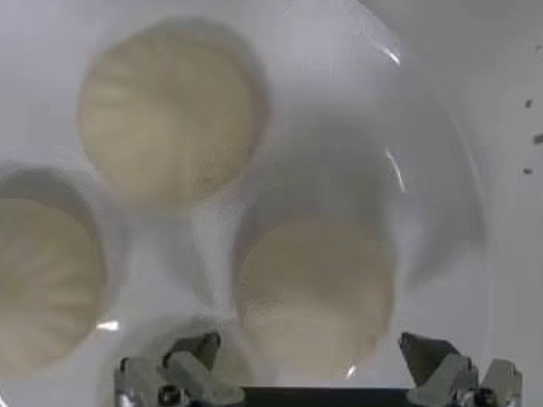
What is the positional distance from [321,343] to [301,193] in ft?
0.264

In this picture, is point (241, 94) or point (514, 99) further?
point (514, 99)

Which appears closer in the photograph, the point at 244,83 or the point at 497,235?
the point at 244,83

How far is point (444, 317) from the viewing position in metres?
0.259

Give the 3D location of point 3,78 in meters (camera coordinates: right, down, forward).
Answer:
(-0.123, -0.057, 0.227)

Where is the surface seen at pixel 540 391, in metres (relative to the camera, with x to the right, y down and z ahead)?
(0.162, 0.113, 0.275)

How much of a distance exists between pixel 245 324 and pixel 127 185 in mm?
93

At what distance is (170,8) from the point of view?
0.232 m

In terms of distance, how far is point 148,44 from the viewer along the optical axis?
0.774ft

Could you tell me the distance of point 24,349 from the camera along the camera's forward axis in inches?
8.92

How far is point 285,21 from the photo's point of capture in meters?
0.236

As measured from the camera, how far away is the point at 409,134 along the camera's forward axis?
24.9 centimetres

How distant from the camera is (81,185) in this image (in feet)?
0.785

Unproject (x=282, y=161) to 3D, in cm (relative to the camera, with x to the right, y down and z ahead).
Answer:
(0.6, -2.2, 25.1)

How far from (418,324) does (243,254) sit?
4.12 inches

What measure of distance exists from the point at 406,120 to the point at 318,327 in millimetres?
117

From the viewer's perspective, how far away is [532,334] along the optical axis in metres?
0.274

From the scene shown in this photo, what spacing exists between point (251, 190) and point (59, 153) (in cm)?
9.6

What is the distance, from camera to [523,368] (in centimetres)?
27.3

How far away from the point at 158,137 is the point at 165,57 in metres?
0.039
